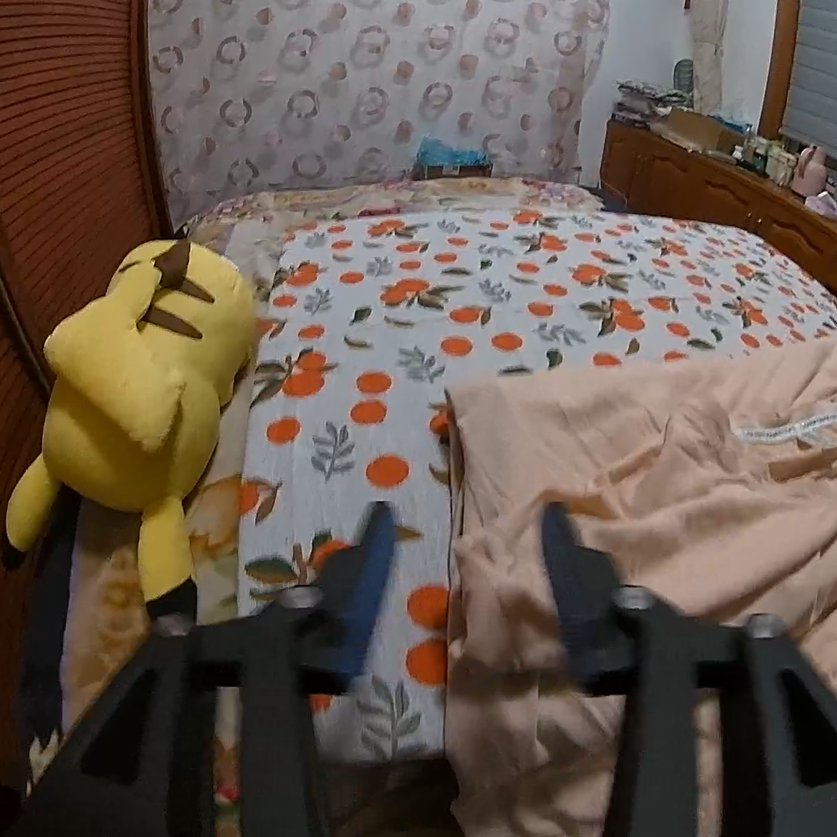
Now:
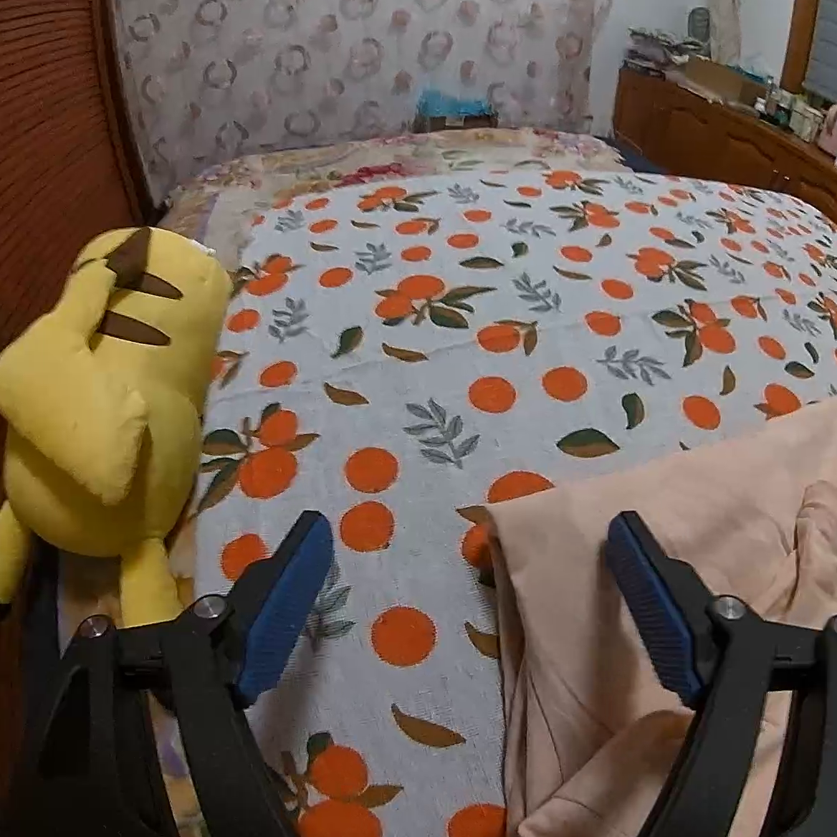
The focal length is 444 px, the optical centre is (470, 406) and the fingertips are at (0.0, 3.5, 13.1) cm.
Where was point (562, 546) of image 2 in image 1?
[488, 405]
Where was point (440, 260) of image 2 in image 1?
[427, 269]
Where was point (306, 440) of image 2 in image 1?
[331, 366]
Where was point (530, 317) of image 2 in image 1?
[487, 304]
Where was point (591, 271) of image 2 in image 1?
[537, 278]
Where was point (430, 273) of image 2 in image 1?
[419, 277]
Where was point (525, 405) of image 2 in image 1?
[478, 352]
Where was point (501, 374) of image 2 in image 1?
[464, 335]
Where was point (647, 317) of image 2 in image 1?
[575, 306]
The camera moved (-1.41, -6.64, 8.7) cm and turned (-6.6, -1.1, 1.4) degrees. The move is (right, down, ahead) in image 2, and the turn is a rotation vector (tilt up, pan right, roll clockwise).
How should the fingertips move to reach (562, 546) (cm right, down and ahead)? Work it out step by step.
Same point in image 1: (488, 405)
Lens distortion: small
Without the rotation = (488, 405) rotated by (6.6, 1.1, -1.4) degrees = (496, 353)
Shift in y = 353 − 546 = -193 px
Pixels from centre = 353 − 406 = -53 px
Depth = (focal length × move down − pixels from centre × move ahead) ÷ shift = (444 × (-6.64) − (-53) × 8.7) ÷ (-193) = (-2948.16 − (-461.1)) ÷ (-193) = -2487.06 ÷ (-193) = 12.9 cm
Right of the camera ≈ 2.8 cm
Down from the camera ≈ 4.3 cm
From the fingertips = (right, down, depth) − fingertips = (2.8, 4.3, 12.9) − (0.0, 3.5, 13.1) = (2.8, 0.8, -0.2) cm
Would closing now pinch that exact spot? maybe
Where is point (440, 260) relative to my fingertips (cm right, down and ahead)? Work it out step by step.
Same point in image 1: (427, 269)
Lens distortion: small
Without the rotation = (427, 269) rotated by (6.6, 1.1, -1.4) degrees = (430, 212)
Shift in y = 212 − 260 = -48 px
Pixels from centre = 212 − 406 = -194 px
Depth = (focal length × move down − pixels from centre × move ahead) ÷ shift = (444 × (-6.64) − (-194) × 8.7) ÷ (-48) = (-2948.16 − (-1687.8)) ÷ (-48) = -1260.36 ÷ (-48) = 26.3 cm
Right of the camera ≈ -1.8 cm
Down from the camera ≈ -9.0 cm
From the fingertips = (right, down, depth) − fingertips = (-1.8, -9.0, 26.3) − (0.0, 3.5, 13.1) = (-1.8, -12.5, 13.2) cm
Would closing now pinch that exact spot? no
